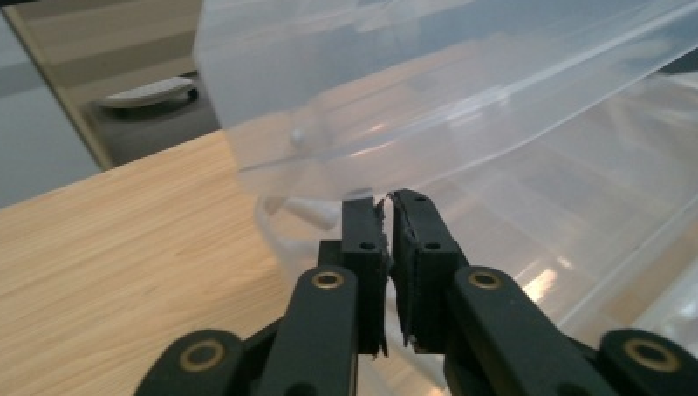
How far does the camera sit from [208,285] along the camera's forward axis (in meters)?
0.310

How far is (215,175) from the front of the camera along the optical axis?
420mm

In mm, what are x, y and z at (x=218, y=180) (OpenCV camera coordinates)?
(-143, -19, 413)

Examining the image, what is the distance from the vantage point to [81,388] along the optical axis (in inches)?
9.92

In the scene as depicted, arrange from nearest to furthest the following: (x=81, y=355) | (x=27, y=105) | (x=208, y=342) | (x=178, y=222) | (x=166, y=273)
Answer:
1. (x=208, y=342)
2. (x=81, y=355)
3. (x=166, y=273)
4. (x=178, y=222)
5. (x=27, y=105)

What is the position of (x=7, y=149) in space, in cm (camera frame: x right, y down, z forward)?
(-102.3, -14.6, 111.4)

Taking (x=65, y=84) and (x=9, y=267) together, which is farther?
(x=65, y=84)

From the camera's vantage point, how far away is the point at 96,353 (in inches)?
10.61

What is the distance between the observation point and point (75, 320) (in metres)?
0.291

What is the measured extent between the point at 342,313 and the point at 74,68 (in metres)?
1.418

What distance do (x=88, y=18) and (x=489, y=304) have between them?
1.407 m

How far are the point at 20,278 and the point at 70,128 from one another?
3.560 ft

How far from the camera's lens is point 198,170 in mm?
429

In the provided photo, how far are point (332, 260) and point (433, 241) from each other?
0.078 feet

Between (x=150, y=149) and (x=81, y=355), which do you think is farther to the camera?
(x=150, y=149)

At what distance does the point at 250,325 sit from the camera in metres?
0.281

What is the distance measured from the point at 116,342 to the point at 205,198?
0.160m

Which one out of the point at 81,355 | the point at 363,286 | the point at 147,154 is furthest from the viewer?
the point at 147,154

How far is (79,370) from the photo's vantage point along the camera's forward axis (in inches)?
10.26

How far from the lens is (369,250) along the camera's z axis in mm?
81

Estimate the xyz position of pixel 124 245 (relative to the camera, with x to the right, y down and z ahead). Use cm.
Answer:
(-20.9, 4.4, 34.8)

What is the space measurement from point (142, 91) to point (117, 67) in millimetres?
520
